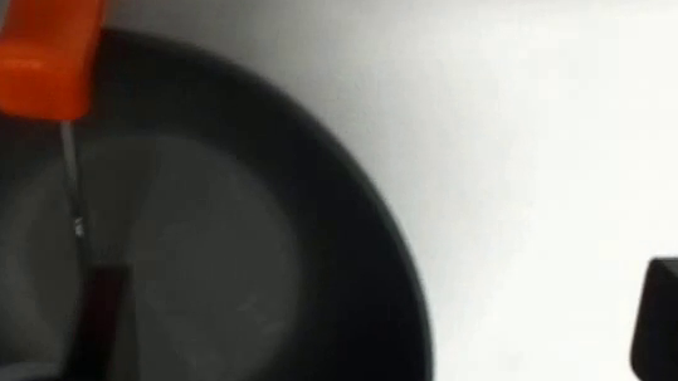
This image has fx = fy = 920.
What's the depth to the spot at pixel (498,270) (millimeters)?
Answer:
285
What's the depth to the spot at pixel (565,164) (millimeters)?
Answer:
271
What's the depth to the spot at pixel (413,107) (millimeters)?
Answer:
269
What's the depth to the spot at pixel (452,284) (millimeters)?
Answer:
289
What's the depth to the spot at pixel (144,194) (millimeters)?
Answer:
279
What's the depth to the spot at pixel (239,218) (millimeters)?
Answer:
279
